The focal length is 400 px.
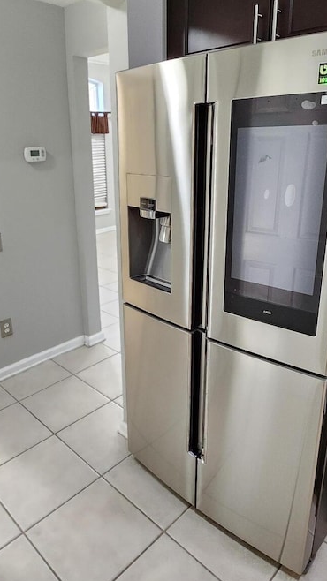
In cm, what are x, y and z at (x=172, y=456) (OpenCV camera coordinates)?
(3, 75, 193)

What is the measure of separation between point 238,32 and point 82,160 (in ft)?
5.26

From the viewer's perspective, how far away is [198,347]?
66.0 inches

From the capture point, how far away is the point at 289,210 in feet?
4.18

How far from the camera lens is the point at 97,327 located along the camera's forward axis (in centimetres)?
338

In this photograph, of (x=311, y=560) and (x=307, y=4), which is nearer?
(x=307, y=4)

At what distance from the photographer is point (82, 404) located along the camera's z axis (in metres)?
2.63

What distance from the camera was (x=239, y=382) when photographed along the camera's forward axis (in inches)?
61.1

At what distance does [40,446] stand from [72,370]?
0.76 metres

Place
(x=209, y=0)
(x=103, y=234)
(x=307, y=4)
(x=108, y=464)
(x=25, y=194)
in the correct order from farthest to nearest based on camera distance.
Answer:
(x=103, y=234) → (x=25, y=194) → (x=108, y=464) → (x=209, y=0) → (x=307, y=4)

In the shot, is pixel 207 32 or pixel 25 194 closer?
pixel 207 32

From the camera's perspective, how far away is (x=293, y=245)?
4.25 ft

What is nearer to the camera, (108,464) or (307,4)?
(307,4)

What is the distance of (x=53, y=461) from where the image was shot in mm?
2184

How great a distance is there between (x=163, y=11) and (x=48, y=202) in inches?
57.9

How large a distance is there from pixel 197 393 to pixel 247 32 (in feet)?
4.76

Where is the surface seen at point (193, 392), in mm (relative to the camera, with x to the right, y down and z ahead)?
(116, 421, 1751)

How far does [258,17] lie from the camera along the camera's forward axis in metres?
1.44

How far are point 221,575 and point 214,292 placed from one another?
110 centimetres

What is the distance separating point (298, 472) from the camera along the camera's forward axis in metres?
1.50

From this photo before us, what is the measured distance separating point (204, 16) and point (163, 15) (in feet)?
0.81

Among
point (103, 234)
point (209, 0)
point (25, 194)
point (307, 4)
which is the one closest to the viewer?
point (307, 4)

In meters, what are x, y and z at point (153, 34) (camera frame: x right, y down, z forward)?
(-0.05, -1.15, 1.74)
